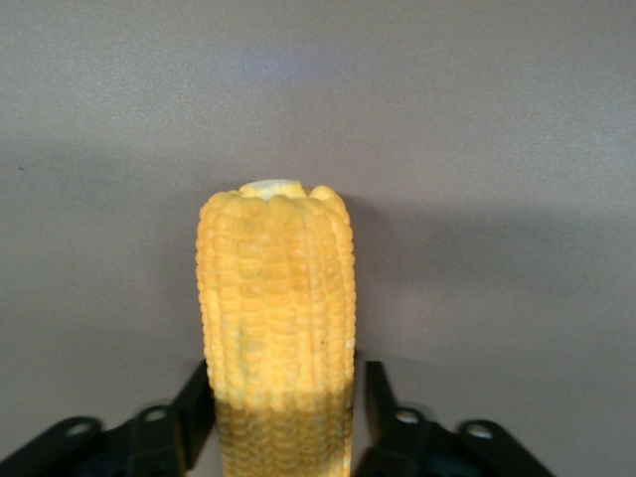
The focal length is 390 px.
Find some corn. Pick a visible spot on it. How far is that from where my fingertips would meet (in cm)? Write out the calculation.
Where the fingertips would meet: pixel (295, 380), depth ≈ 16.4 cm
Corn: pixel (274, 245), depth ≈ 10.2 cm
Ahead = object depth − fingertip depth = 10.2 − 16.4 = -6.2 cm
Right of the fingertips ≈ -0.1 cm
Down from the fingertips ≈ -5.8 cm
Straight-line distance = √(ahead² + right² + down²) = √((-6.2)² + (-0.1)² + (-5.8)²) = 8.5 cm
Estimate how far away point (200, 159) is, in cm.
14.2
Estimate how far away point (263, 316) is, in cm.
10.6
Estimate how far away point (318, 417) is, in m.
0.116
